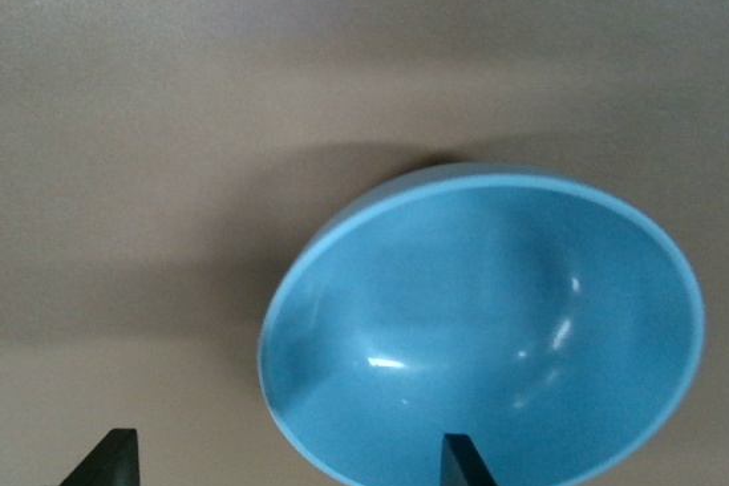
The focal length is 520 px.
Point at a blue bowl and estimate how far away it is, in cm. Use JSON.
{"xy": [502, 306], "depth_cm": 20.4}
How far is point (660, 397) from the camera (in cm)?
16.7
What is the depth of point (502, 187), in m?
0.172
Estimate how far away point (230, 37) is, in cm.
16.4
